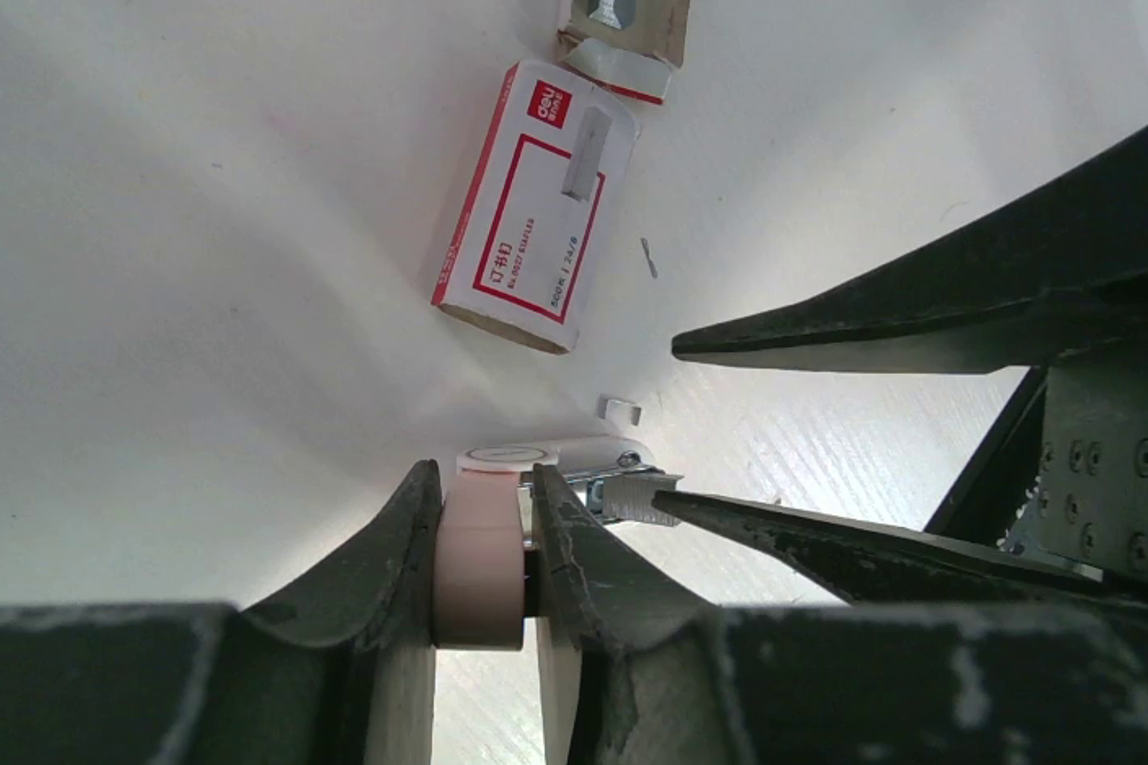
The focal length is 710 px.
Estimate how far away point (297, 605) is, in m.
0.075
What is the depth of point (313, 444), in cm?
17.1
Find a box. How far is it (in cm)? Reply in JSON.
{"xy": [514, 284], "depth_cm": 17.5}
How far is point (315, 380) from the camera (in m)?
0.171
